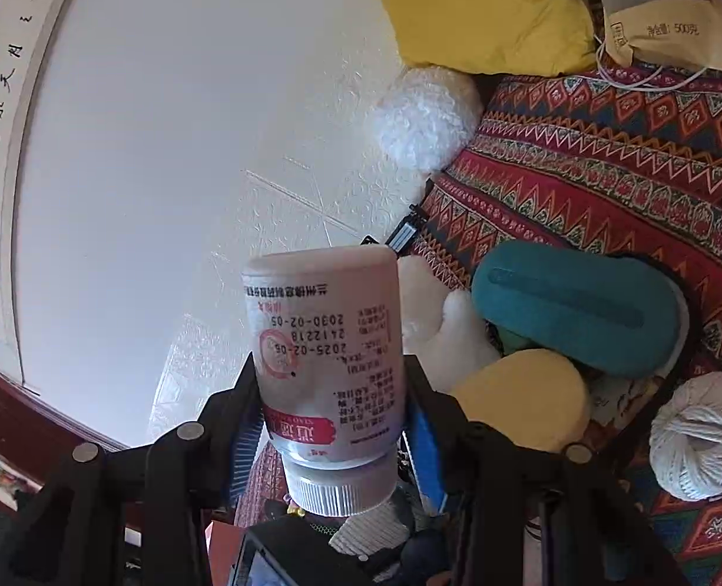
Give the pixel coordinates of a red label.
(301, 429)

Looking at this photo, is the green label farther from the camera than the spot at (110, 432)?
I can't spot any green label.

